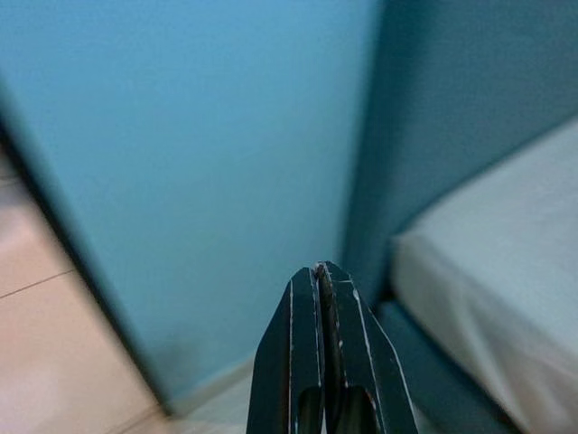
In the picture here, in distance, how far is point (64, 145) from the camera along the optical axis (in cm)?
33.5

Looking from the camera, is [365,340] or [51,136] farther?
[51,136]

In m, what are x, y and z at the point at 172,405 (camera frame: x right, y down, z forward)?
(-0.247, 0.395, 0.771)

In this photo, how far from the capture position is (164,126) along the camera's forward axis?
37.4 centimetres

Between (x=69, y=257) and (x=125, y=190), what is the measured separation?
122 mm

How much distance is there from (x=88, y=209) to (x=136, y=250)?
0.088 m

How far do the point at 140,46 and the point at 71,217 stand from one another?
0.192 meters

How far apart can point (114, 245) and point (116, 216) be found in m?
0.045

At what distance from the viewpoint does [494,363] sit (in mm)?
505

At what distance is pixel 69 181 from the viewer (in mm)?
359

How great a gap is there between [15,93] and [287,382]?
0.333 metres

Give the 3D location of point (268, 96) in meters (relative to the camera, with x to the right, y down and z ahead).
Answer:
(-0.025, -0.134, 0.416)

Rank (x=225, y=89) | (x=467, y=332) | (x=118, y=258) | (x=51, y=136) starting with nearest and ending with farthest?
(x=51, y=136)
(x=225, y=89)
(x=118, y=258)
(x=467, y=332)

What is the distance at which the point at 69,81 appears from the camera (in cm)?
30.5

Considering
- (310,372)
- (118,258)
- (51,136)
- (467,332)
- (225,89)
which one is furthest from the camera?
(467,332)

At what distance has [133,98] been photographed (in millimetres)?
340

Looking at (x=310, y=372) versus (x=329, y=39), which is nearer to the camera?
(x=310, y=372)

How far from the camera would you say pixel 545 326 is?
452 mm

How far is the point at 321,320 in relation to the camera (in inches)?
3.33

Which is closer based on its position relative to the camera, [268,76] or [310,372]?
[310,372]

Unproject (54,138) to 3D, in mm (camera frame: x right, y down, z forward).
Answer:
(-208, -68, 327)

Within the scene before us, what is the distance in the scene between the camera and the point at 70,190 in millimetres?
366
